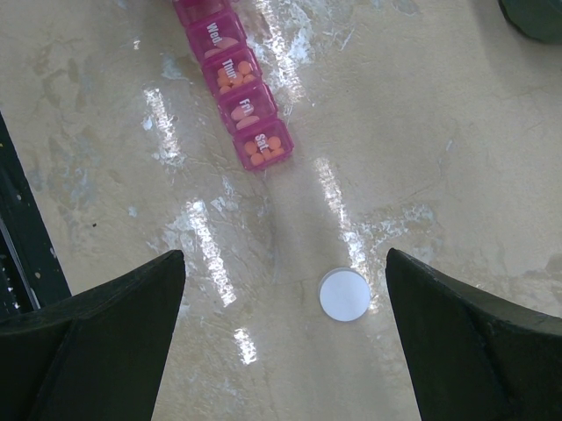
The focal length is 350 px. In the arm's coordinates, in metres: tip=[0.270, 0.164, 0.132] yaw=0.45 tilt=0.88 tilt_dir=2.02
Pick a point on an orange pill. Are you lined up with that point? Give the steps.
Orange pill: at (256, 158)
Spot straight below the gripper: (285, 239)
Gap right in the picture ≈ -0.021 m
Gap up in the picture ≈ 0.061 m
Picture right, in the arm's axes = (cos(yaw), sin(yaw)) = (cos(0.45), sin(0.45)) = (0.900, 0.435)
Picture up, in the arm's axes = (-sin(yaw), cos(yaw)) = (-0.435, 0.900)
Move = gap right · picture right + gap up · picture up = -0.021 · (0.900, 0.435) + 0.061 · (-0.435, 0.900) = (-0.045, 0.046) m
Target = tip + move = (0.270, 0.164) + (-0.045, 0.046) = (0.225, 0.210) m
Length of the move = √((-0.045)² + 0.046²) = 0.064 m
Lined up (within 0.02 m)? 0.064 ≥ 0.02, so no
